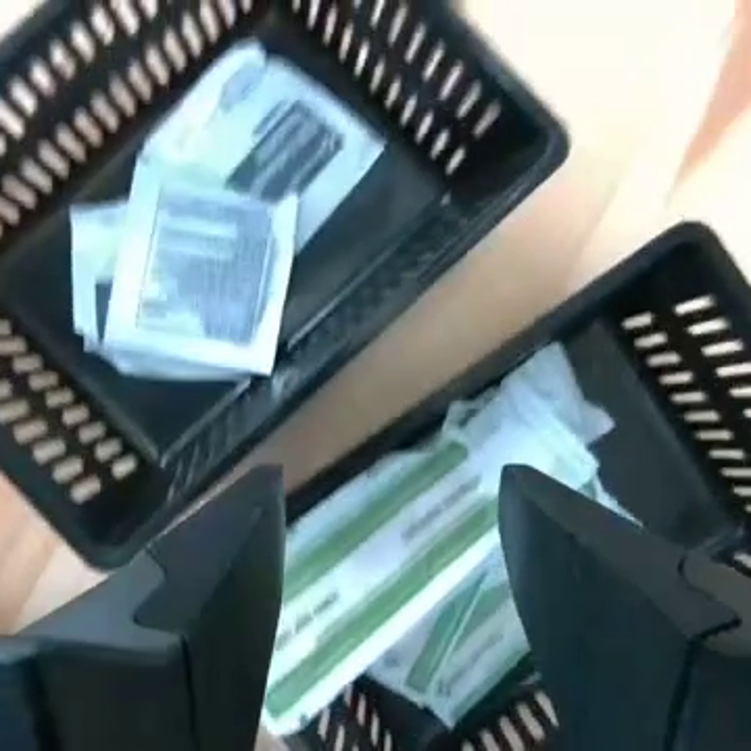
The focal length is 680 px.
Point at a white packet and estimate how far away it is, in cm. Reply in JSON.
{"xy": [261, 134], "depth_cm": 21.0}
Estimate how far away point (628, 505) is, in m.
0.217
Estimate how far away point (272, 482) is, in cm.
9.4
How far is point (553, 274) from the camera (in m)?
0.218
